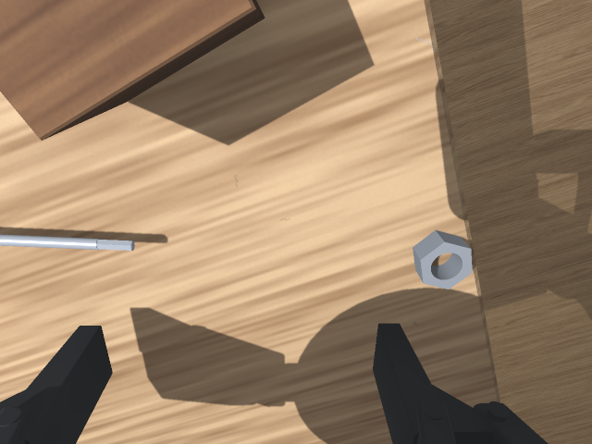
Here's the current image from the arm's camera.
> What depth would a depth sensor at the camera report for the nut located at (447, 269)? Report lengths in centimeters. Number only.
13.2
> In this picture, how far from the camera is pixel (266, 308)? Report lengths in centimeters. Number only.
14.1
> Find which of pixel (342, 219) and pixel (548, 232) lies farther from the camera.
pixel (548, 232)
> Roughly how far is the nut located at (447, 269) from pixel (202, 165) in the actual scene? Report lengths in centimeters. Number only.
8.7
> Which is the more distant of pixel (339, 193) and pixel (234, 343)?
pixel (234, 343)
